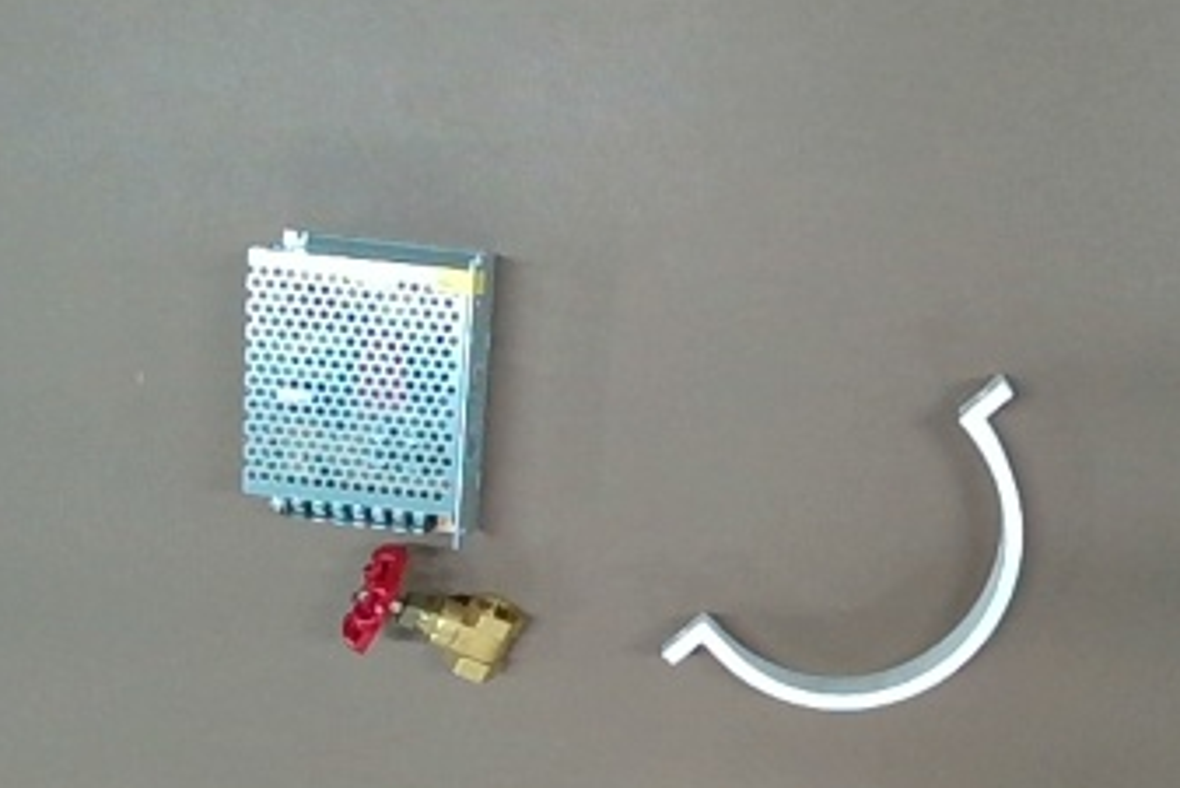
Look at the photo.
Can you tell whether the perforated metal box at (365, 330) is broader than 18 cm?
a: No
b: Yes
a
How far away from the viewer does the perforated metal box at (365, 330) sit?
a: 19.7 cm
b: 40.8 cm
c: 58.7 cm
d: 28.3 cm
c
